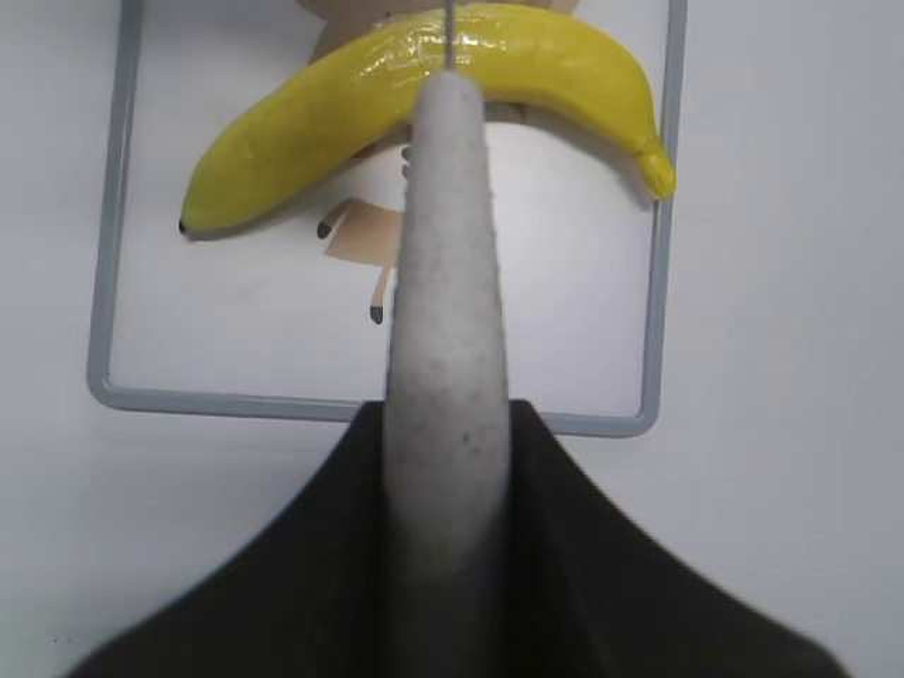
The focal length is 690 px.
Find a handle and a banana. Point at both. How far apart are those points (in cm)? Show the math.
Handle: pixel (445, 283), depth ≈ 9.6 cm
Banana: pixel (298, 127), depth ≈ 24.2 cm
Gap in the image plane ≈ 8.0 cm
Depth gap = 24.2 − 9.6 = 14.6 cm
Distance = √(gap in the image plane² + depth gap²) = √(8.0² + 14.6²) = 16.6 cm
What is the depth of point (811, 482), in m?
0.300
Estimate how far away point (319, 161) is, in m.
0.248
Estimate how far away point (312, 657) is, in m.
0.057
